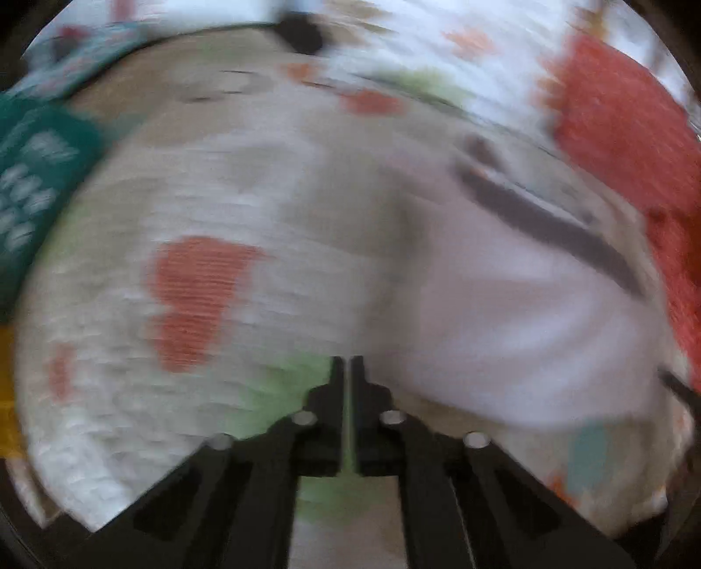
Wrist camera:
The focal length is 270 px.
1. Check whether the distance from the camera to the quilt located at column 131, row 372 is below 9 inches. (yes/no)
Yes.
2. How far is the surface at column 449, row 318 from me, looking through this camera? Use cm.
About 15.8 centimeters.
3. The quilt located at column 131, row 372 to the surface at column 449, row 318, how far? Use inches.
It comes to 8.1 inches.
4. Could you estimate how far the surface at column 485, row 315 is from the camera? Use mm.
Looks like 159 millimeters.
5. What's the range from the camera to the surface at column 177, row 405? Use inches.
4.9 inches or so.
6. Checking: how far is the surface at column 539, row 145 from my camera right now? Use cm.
Roughly 34.1 centimeters.
